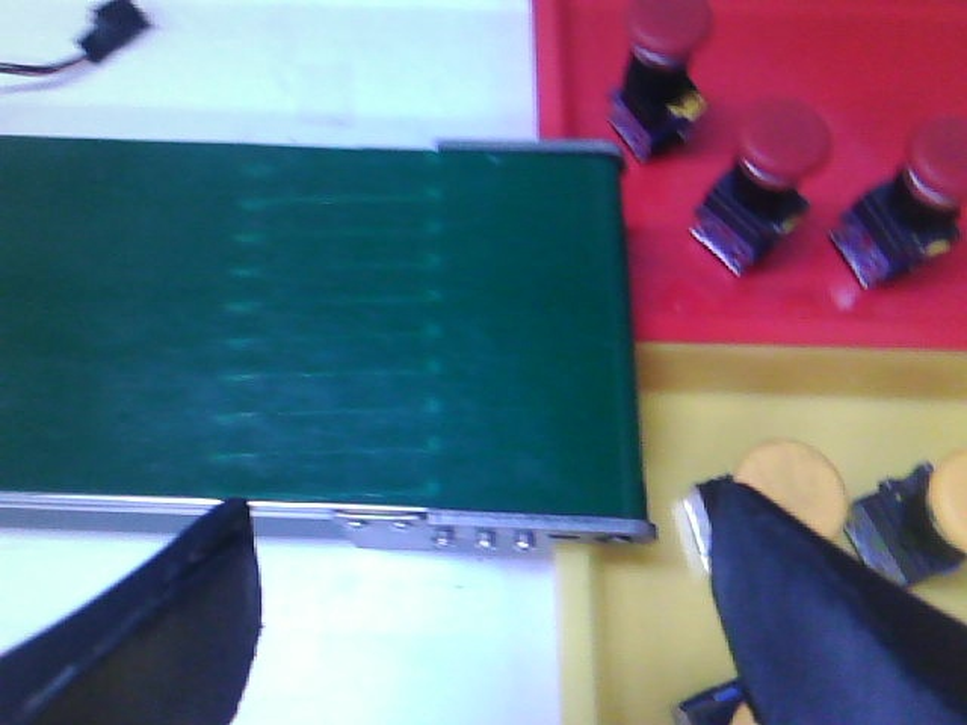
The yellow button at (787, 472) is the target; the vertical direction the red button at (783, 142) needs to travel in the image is down.
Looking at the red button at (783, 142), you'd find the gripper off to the left in this shot.
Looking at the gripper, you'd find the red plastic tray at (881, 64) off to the right in this shot.
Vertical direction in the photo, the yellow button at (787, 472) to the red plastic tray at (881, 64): up.
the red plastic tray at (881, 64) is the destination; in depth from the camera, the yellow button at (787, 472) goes farther
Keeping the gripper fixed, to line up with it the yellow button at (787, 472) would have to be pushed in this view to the left.
